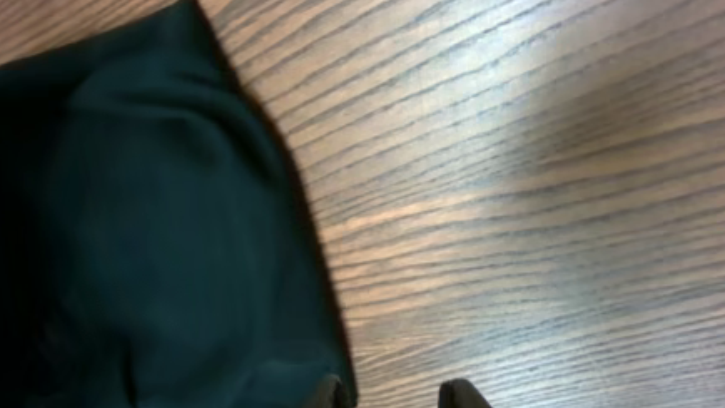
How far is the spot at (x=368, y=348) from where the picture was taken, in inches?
The camera is 11.3in from the spot at (x=368, y=348).

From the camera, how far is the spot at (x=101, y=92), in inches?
Looks like 11.1in.

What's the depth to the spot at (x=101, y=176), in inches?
11.9in, roughly.

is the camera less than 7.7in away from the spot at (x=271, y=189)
No

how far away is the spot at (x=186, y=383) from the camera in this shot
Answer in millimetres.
That's 319mm.

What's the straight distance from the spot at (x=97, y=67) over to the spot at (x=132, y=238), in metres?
I'd say 0.092m.

